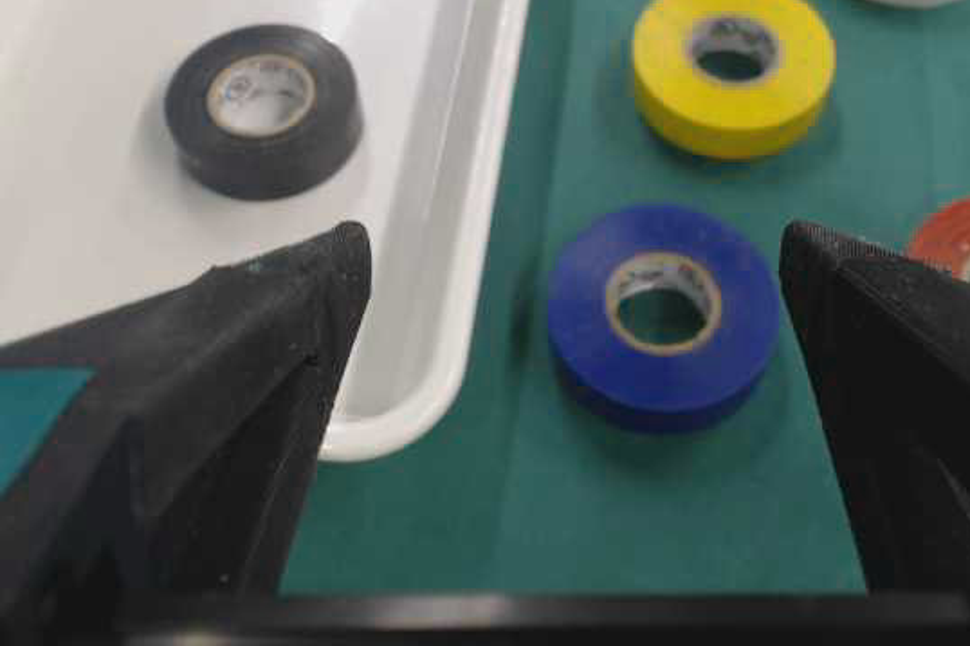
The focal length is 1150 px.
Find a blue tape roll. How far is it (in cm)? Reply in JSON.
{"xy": [651, 388], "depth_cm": 35.0}
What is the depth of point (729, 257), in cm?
37.6
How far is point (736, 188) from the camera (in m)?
0.414
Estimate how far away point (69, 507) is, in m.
0.090
